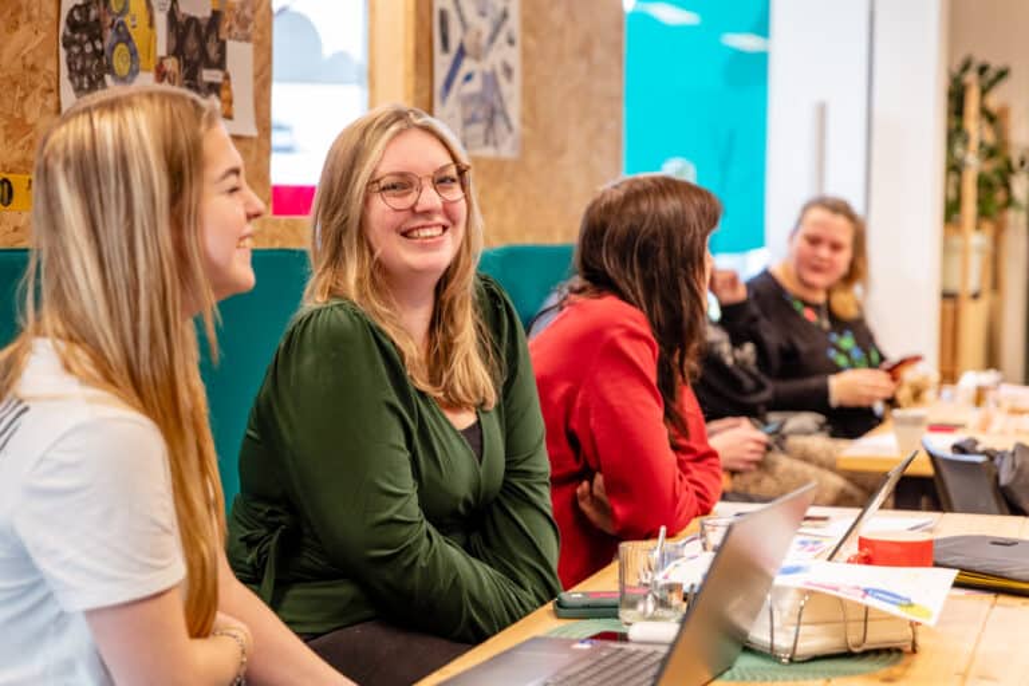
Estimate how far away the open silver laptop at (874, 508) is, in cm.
203.1
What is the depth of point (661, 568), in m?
1.945
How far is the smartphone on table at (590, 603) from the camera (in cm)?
200.0
